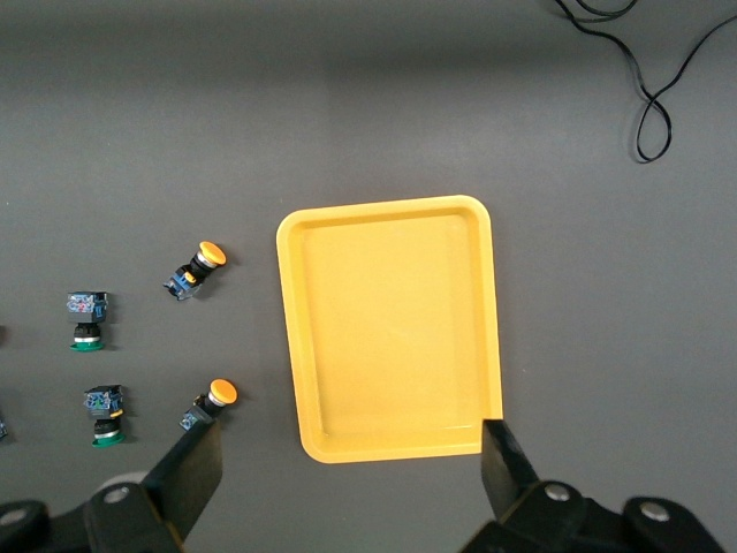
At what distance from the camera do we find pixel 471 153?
1.858ft

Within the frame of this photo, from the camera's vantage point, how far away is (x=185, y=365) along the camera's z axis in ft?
2.03

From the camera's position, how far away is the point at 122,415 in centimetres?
63.1

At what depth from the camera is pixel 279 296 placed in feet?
1.97

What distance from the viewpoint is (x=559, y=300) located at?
58.3cm

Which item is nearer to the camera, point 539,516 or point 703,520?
point 539,516

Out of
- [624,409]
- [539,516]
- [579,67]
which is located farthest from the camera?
[624,409]

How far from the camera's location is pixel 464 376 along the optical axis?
1.969 feet

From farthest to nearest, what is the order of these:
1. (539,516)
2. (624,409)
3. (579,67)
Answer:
(624,409) > (579,67) > (539,516)

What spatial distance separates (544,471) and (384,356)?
0.28 metres

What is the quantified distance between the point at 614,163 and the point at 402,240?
285 millimetres

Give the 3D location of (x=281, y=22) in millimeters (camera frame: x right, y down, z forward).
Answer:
(-114, -323, 558)

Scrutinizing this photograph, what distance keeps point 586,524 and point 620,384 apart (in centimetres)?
58.0

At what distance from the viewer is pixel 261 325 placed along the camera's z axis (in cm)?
60.7

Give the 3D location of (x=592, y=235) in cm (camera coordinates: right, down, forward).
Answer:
(28.5, -5.5, 57.2)

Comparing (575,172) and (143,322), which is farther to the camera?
(143,322)

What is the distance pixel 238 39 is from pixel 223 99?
7.7cm

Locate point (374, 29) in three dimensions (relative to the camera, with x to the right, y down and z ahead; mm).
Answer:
(4, -311, 554)

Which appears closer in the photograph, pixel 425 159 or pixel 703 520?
pixel 425 159

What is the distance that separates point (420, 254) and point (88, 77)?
49.2cm

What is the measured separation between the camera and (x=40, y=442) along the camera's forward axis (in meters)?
0.64

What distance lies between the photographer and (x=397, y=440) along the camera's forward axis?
0.60 metres

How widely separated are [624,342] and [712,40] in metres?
0.39
